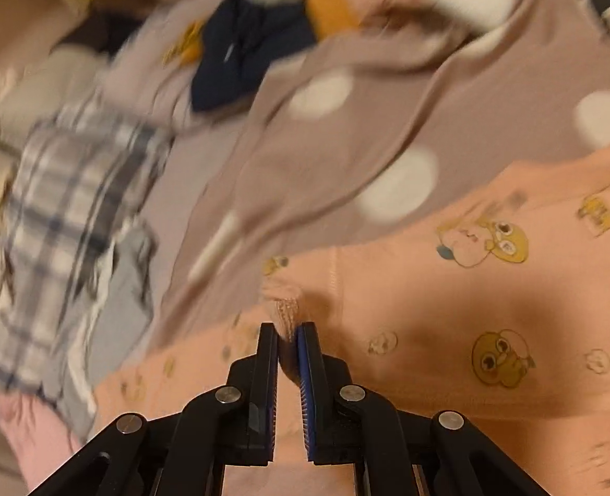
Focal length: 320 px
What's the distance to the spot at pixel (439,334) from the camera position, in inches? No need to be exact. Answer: I'd say 6 inches.
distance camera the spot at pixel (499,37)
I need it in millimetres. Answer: Estimated at 219 millimetres.
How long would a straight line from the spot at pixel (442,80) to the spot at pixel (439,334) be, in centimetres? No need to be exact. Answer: About 23 centimetres apart.
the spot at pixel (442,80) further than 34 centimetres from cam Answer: No.
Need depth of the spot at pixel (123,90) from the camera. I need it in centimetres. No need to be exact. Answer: 54 centimetres or so.
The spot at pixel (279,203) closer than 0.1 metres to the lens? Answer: No.
